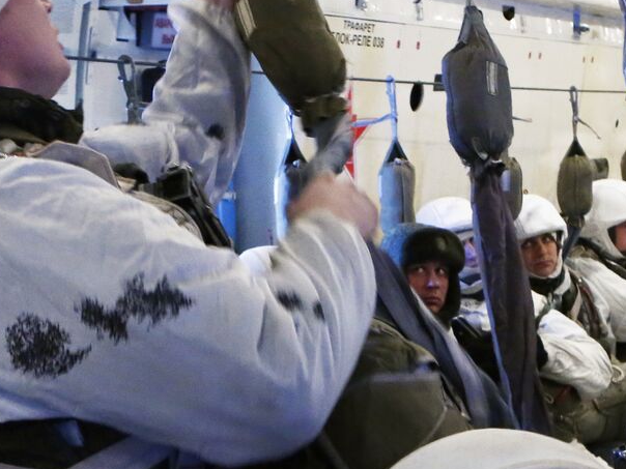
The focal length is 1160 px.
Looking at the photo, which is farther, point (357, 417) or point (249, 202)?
point (249, 202)

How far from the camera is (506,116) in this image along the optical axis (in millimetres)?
2296

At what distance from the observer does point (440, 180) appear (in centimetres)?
504

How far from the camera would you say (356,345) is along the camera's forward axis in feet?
4.28

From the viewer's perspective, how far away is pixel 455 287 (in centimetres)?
360

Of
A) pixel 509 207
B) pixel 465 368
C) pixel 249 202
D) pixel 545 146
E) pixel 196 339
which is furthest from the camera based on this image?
pixel 545 146

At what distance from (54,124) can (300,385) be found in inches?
18.6

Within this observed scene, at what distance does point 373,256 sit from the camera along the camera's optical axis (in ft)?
5.28

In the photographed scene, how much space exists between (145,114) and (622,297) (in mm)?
3367

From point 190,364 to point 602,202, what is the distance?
176 inches

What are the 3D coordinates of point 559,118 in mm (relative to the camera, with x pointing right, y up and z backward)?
(1251, 590, -5885)

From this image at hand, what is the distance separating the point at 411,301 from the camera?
1.67 meters

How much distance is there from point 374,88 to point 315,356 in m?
3.39

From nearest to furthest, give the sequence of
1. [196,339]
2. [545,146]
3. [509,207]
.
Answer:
[196,339] < [509,207] < [545,146]

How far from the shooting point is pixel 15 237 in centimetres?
121

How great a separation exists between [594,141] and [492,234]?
4348mm

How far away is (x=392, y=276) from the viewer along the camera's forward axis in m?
1.67

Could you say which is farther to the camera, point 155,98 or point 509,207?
point 509,207

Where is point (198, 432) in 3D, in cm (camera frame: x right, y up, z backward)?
(-12, -21, -124)

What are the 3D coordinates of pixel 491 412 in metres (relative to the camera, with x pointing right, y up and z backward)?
(0.26, -0.26, -1.66)

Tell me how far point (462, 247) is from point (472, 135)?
185 cm

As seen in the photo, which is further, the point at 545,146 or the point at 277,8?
the point at 545,146

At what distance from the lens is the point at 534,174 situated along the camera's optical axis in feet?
18.7
